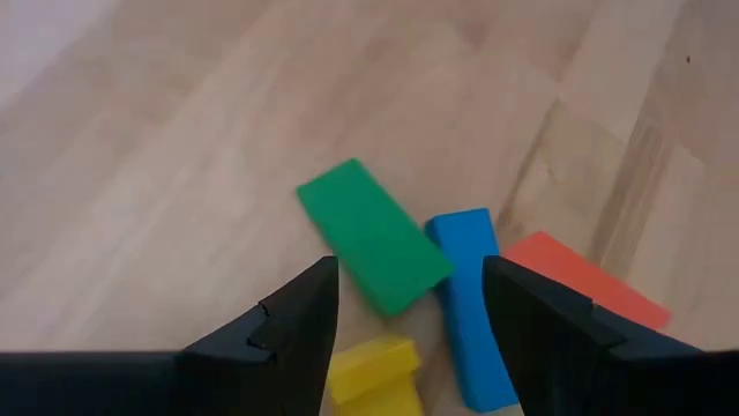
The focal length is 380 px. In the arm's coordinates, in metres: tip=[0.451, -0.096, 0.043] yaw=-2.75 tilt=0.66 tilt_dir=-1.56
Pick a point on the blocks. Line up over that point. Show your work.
Blocks: pixel (372, 235)
Where the gripper would land: (384, 283)
Error right in the picture ≈ -0.002 m
Error up in the picture ≈ 0.018 m
Picture right, in the arm's axes = (cos(yaw), sin(yaw)) = (cos(-2.75), sin(-2.75)) = (-0.924, -0.382)
Picture up, in the arm's axes = (-sin(yaw), cos(yaw)) = (0.382, -0.924)
Move = error right × picture right + error up × picture up = -0.002 × (-0.924, -0.382) + 0.018 × (0.382, -0.924) = (0.009, -0.016) m
Goal = tip + move = (0.451, -0.096) + (0.009, -0.016) = (0.460, -0.112) m
Length of the move = √(0.009² + (-0.016)²) = 0.018 m
Lined up before moving (within 0.02 m)? 0.018 < 0.02, so yes
